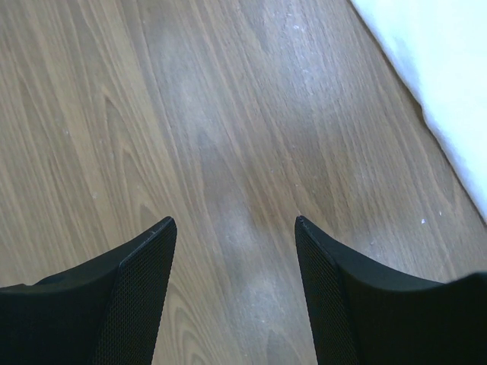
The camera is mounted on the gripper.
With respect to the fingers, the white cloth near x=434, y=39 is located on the right.
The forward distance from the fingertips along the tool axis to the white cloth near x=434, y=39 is 9 centimetres.
